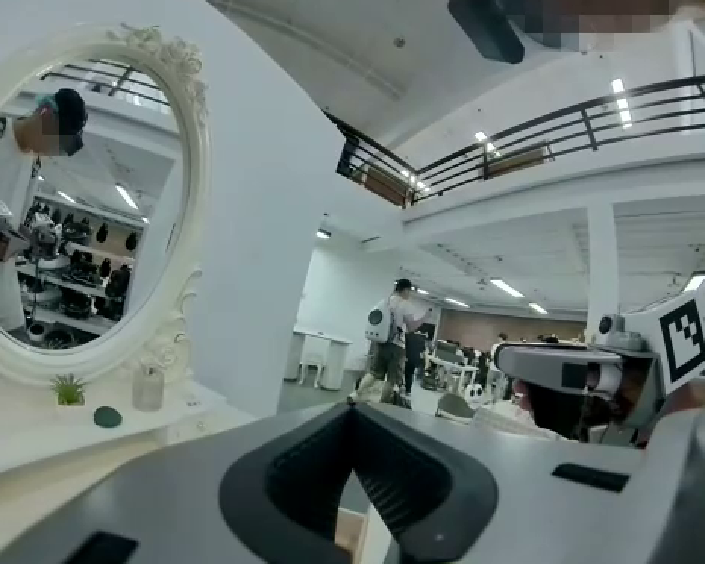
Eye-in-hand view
What distance separates the point at <460, 372> from the camera?
A) 296 cm B) 513 cm
-> B
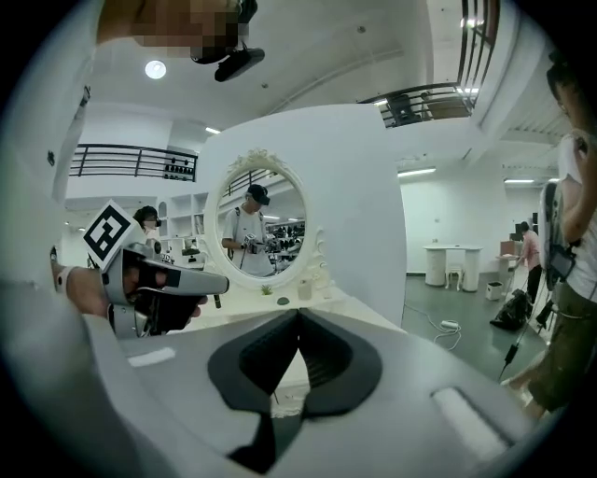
What distance separates the point at <420, 253> from the camera?
A) 94 cm B) 151 cm C) 243 cm D) 59 cm
-> C
